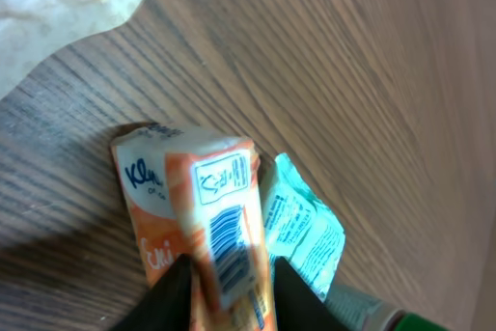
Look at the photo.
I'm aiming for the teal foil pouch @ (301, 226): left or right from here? right
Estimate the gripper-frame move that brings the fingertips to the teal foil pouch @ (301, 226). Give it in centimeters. 3.3 centimetres to the right; 2.7 centimetres down; 5.7 centimetres forward
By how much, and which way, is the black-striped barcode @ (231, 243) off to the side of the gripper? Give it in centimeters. 0.1 centimetres to the left
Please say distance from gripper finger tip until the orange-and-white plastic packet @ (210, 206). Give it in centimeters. 2.5 centimetres
